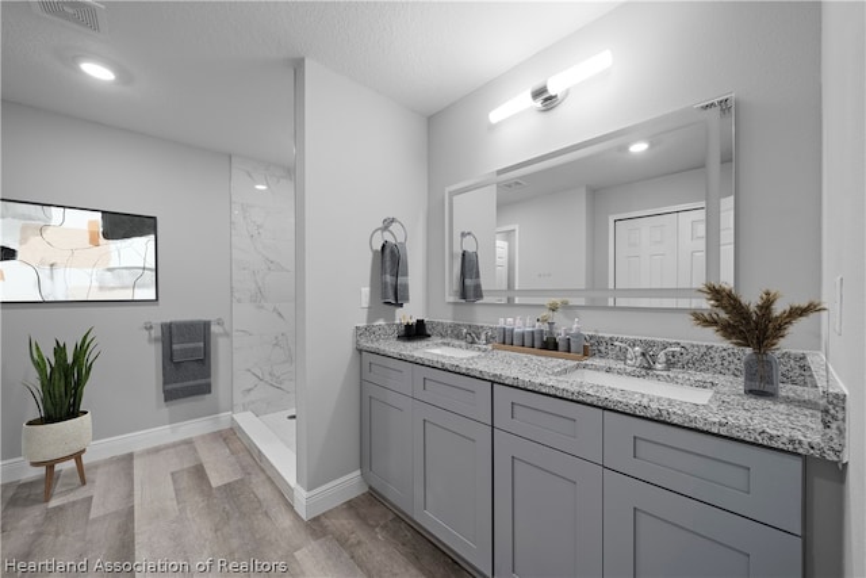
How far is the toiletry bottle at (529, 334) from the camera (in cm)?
175.5
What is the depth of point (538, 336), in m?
1.729
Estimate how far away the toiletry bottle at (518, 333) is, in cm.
179.8
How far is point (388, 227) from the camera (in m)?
2.235
